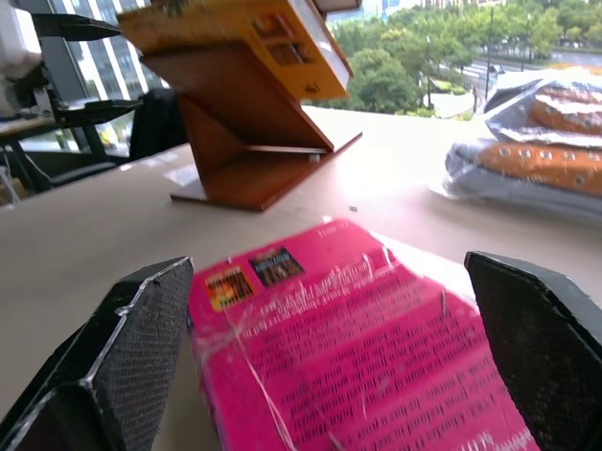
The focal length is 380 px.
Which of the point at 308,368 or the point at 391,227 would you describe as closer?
the point at 308,368

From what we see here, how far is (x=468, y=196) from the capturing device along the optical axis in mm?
340

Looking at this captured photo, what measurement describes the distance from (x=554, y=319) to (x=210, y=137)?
521 mm

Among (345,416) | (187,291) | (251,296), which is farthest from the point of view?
(251,296)

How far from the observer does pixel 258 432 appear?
0.519ft

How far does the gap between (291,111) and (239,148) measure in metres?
0.16

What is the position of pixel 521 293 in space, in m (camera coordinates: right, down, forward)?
(0.044, 0.014, 0.076)

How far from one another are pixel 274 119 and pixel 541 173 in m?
0.31

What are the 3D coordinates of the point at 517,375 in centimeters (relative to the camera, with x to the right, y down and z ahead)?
(4.4, 3.1, 7.7)

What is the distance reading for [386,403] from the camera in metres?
0.16

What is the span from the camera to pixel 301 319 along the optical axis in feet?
0.68

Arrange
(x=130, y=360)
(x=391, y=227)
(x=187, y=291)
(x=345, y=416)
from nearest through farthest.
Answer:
1. (x=130, y=360)
2. (x=187, y=291)
3. (x=345, y=416)
4. (x=391, y=227)

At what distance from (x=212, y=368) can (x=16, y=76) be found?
12.35 inches

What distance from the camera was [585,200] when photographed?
0.894 feet

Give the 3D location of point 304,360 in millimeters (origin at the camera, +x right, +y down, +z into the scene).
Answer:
(2, 66, 184)

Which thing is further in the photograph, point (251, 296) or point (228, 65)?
point (228, 65)

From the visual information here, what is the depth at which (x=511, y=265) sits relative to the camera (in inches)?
3.24

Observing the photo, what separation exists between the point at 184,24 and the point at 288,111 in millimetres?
150

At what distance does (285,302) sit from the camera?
22.1cm

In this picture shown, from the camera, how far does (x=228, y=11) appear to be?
32.5cm

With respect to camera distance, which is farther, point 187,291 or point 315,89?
point 315,89

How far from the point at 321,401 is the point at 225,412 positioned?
44mm

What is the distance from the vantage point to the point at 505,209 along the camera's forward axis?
0.32 m
